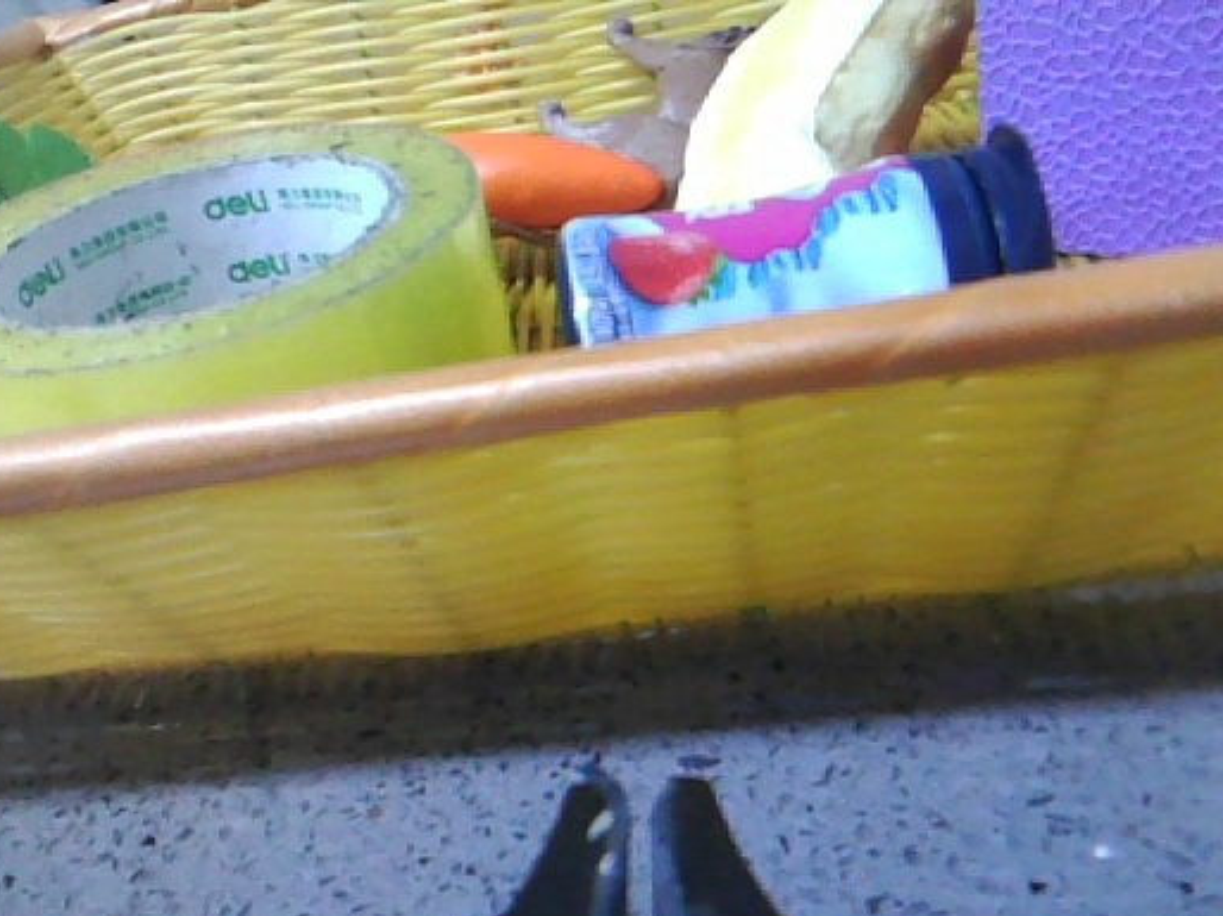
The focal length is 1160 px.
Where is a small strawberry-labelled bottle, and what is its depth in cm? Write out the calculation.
Pixel: (907, 224)
Opposite edges: (561, 291), (1043, 193)
Size in pixels = √((1043 − 561)² + (291 − 193)²) = 492 px
Real size ≈ 7.9 cm
Depth = focal length × real size ÷ size in pixels = 1160 × 7.9 ÷ 492 = 18.6 cm
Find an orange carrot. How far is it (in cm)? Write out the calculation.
Pixel: (543, 179)
Opposite edges: (554, 136), (554, 224)
Size in pixels = 224 − 136 = 88 px
Real size ≈ 2.2 cm
Depth = focal length × real size ÷ size in pixels = 1160 × 2.2 ÷ 88 = 29.0 cm
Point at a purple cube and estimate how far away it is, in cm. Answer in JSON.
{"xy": [1181, 120], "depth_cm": 23.2}
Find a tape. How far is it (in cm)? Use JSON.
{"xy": [151, 262], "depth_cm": 26.0}
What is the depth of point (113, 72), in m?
0.375
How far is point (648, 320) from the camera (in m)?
0.189
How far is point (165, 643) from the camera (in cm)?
17.9
